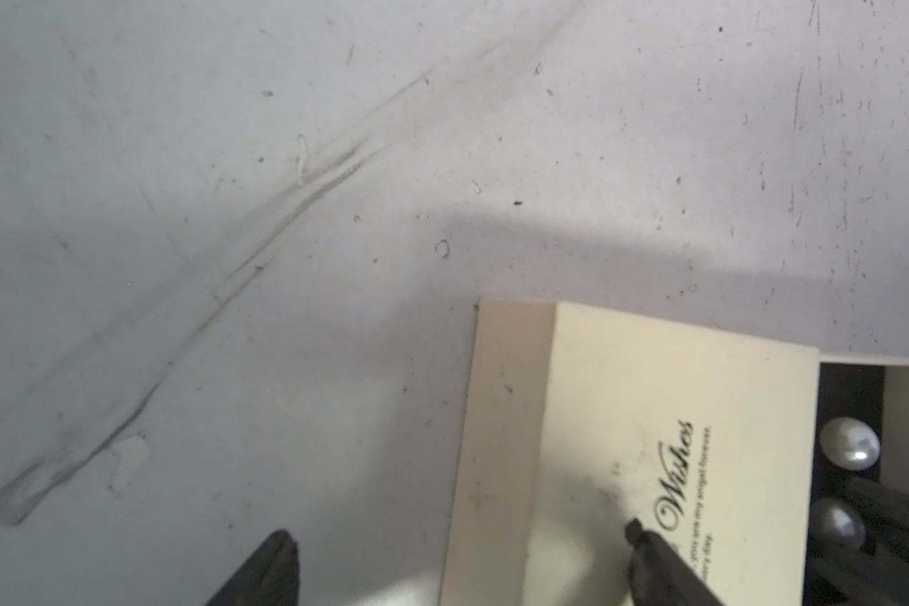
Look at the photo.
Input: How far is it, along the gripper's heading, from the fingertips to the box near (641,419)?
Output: About 1.8cm
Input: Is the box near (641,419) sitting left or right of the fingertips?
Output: Right
